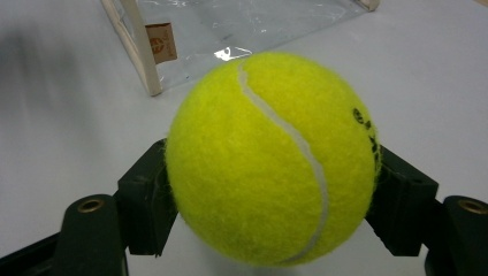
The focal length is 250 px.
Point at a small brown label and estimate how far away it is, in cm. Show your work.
Location: (160, 31)
Opposite edges: (150, 45), (173, 40)
Size in pixels = √((173 − 150)² + (45 − 40)²) = 24 px
Physical size ≈ 1.6 cm
Depth = focal length × physical size / size in pixels = 250 × 1.6 / 24 = 16.7 cm
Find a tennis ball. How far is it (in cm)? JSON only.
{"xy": [273, 162], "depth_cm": 5.4}
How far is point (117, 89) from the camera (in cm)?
21.5
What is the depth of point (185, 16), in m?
0.269
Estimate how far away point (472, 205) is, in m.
0.064
